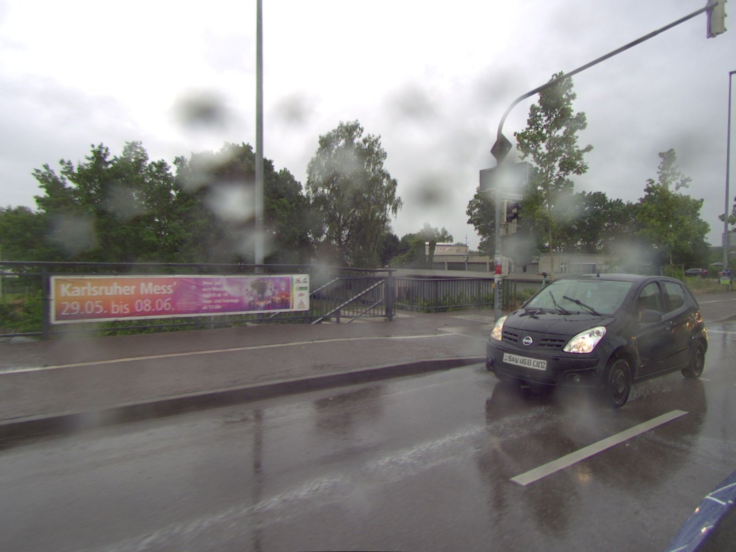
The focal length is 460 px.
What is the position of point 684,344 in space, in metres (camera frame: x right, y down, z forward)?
(4.03, 0.84, 5.97)

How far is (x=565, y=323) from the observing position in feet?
17.2

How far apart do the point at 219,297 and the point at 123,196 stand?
106ft

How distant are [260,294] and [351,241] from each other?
31.9 meters

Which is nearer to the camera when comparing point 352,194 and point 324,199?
point 352,194

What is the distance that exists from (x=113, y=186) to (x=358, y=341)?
28355mm

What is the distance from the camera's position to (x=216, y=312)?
923cm

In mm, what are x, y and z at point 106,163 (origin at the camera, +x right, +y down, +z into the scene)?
(-17212, -7077, 29444)

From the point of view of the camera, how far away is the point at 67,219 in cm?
2923

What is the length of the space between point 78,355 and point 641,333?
8.32 meters

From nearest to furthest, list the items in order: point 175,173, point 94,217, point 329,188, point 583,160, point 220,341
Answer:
point 220,341 < point 583,160 < point 94,217 < point 175,173 < point 329,188

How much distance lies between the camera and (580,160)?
17.7 meters

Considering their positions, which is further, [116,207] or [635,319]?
[116,207]

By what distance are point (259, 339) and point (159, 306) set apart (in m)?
2.19

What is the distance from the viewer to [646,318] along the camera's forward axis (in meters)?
5.35

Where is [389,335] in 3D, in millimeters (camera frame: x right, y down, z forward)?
(437, 1156, 9315)

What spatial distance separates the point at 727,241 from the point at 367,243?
2544cm

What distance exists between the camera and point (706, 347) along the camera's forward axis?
6.68 meters

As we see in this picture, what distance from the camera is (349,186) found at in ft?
130

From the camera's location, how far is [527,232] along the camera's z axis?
56.0m

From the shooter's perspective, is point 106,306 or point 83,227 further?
point 83,227

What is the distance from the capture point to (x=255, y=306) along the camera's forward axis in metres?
9.70

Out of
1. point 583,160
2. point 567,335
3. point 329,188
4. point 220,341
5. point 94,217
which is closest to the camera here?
point 567,335
